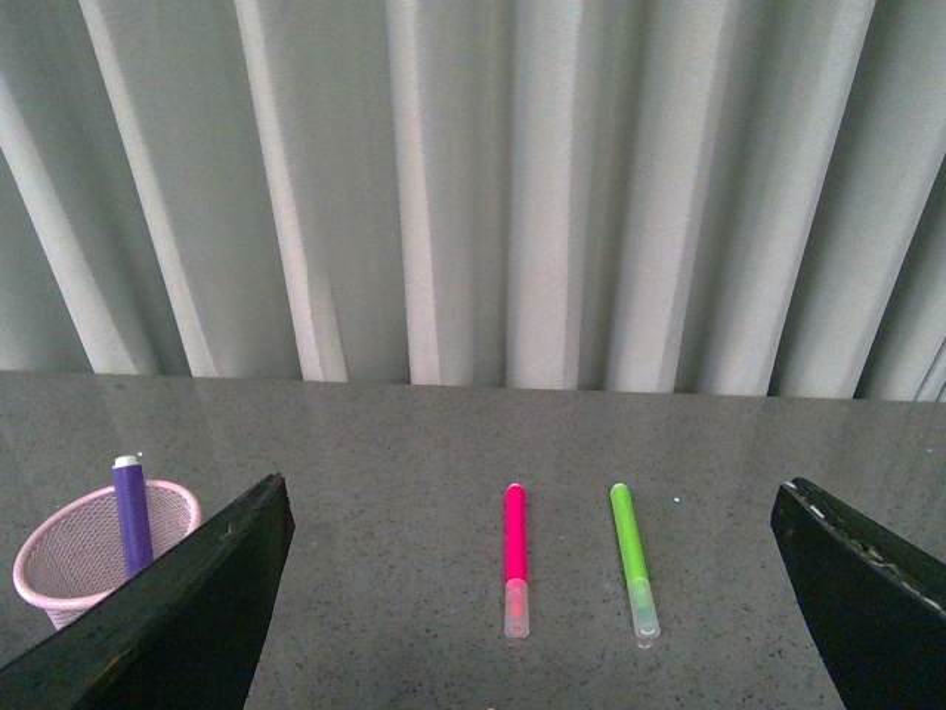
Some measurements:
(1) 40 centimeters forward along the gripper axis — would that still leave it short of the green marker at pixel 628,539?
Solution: No.
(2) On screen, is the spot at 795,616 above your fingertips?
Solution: No.
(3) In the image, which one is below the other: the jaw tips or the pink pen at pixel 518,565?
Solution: In the image, the pink pen at pixel 518,565 is below the jaw tips.
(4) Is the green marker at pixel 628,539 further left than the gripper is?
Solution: No.
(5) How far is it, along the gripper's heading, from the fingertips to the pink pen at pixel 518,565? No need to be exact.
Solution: 0.21 meters ahead.
